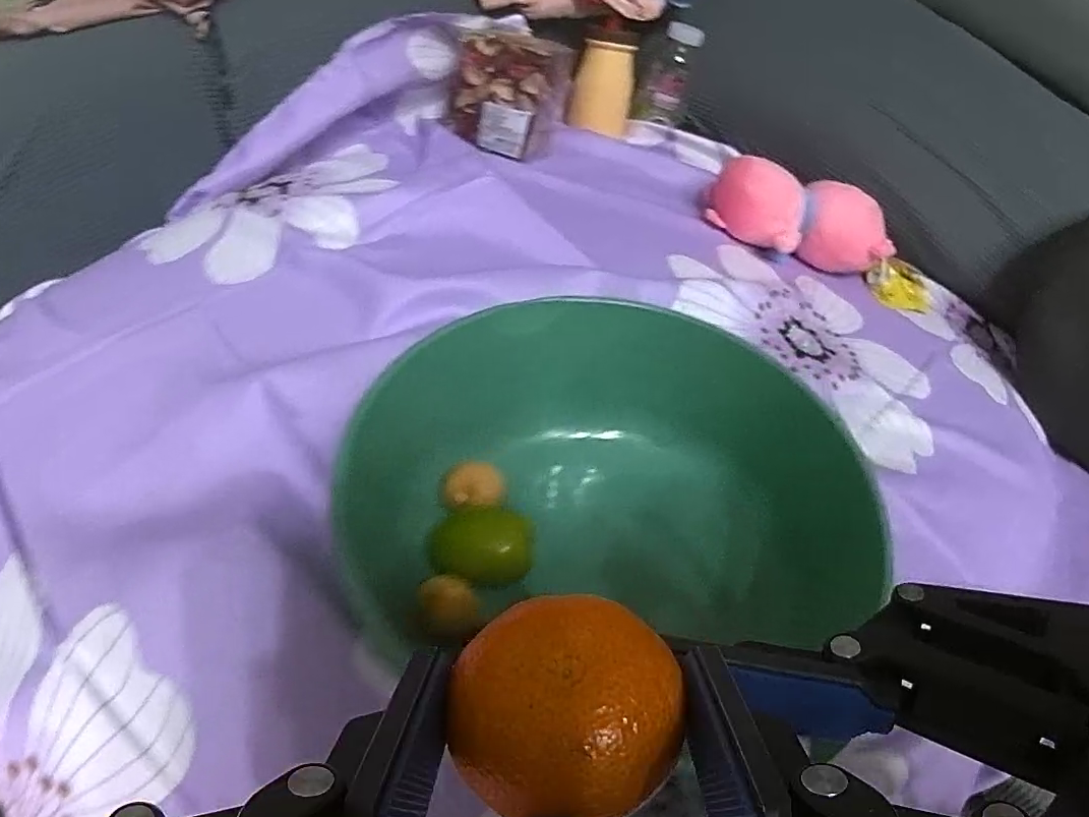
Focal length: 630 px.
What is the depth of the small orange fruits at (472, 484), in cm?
27.4
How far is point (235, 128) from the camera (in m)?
0.424
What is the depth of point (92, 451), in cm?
26.0
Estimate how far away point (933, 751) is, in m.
0.243
